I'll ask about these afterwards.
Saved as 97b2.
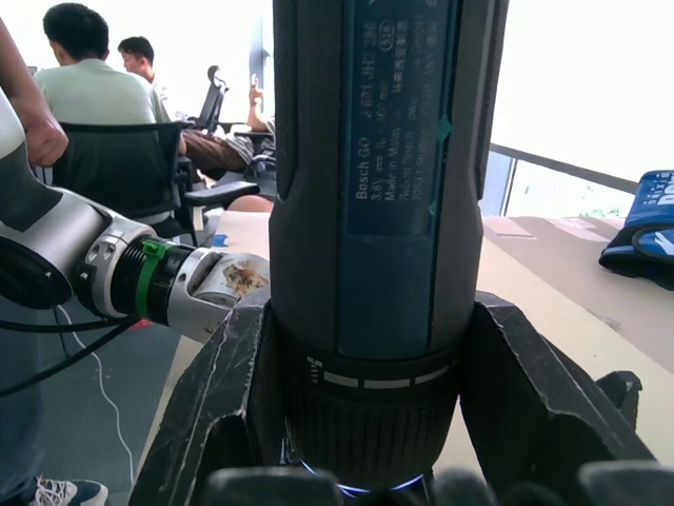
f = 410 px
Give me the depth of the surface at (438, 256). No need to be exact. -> 65 millimeters.
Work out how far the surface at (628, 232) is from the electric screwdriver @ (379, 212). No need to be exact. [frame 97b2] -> 624 millimeters.
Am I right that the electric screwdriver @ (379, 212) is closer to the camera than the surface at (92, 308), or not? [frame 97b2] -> Yes.
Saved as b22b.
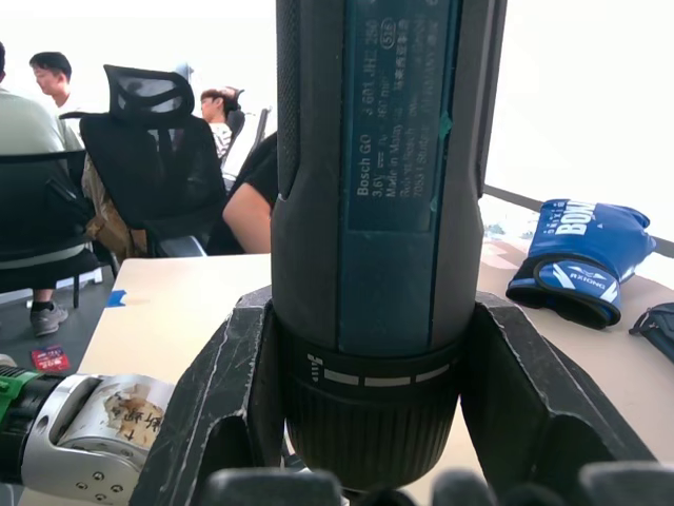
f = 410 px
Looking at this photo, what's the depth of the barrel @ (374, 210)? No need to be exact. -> 61 millimeters.
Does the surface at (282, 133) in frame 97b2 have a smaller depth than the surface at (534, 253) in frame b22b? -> Yes.
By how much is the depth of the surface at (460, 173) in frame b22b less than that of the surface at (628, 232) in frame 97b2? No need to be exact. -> 493 millimeters.
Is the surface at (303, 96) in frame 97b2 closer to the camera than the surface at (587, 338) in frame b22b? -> Yes.
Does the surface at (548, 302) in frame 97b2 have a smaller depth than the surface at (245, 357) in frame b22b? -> No.
